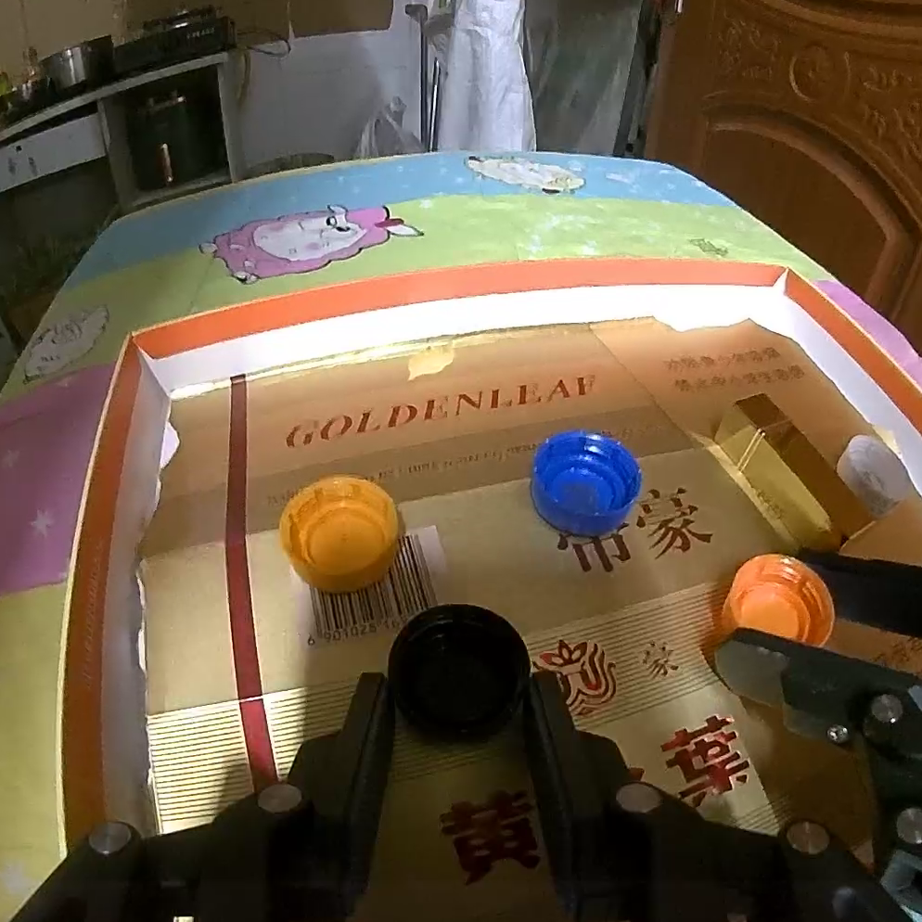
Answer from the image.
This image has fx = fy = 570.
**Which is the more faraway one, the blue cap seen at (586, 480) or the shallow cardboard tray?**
the shallow cardboard tray

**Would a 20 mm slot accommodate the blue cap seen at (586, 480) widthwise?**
nope

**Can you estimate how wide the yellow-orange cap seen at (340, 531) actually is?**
30 mm

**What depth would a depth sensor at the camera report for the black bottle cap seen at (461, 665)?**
121 mm

